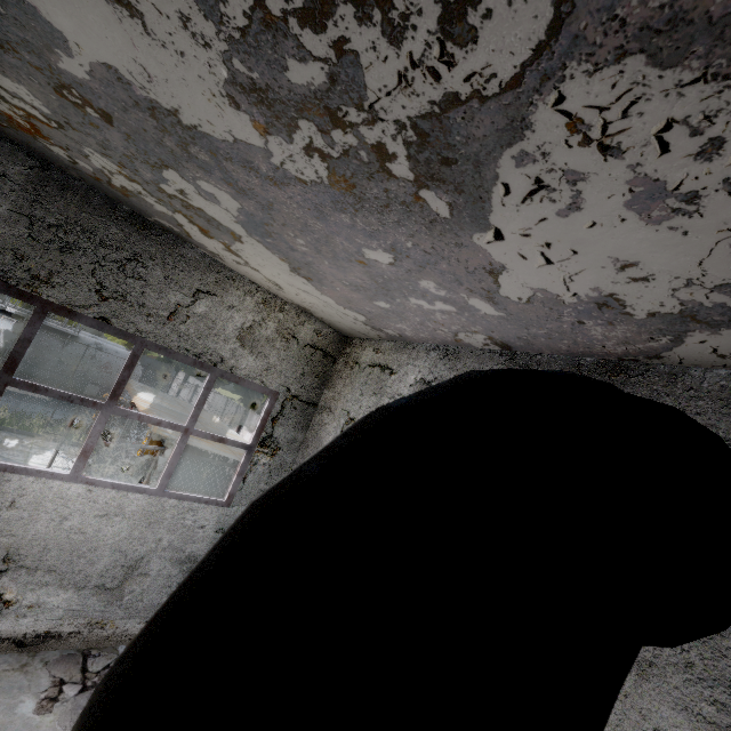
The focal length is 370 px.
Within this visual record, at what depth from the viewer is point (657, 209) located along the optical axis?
84.7 inches

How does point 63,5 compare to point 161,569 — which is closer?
point 63,5

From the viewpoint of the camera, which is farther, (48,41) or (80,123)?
(80,123)

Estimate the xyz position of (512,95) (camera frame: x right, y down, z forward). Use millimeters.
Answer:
(740, -1361, 1842)

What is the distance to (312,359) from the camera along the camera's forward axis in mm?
8125

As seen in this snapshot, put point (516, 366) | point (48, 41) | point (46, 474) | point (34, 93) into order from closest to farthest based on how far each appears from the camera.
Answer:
point (48, 41)
point (34, 93)
point (516, 366)
point (46, 474)

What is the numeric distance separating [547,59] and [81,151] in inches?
206

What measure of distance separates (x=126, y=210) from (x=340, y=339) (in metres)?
4.61

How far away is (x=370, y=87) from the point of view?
6.90 ft

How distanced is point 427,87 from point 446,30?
0.30m

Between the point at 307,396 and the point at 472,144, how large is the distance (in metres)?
6.58

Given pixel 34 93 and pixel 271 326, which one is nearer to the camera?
pixel 34 93

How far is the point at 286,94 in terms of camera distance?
7.83 ft

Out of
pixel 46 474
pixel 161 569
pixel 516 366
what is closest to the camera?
pixel 516 366

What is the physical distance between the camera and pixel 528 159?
2.16m

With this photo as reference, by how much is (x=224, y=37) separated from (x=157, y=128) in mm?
1618

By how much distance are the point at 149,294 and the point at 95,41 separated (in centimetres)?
404

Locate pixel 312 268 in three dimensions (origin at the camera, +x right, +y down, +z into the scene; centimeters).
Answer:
(-76, -139, 525)

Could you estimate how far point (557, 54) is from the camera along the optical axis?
1599 millimetres

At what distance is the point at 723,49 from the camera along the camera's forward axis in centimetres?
138

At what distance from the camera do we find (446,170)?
2.49m

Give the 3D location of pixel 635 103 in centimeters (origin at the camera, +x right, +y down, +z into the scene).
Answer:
(123, -119, 167)

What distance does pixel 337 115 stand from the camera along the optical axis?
2.40 metres
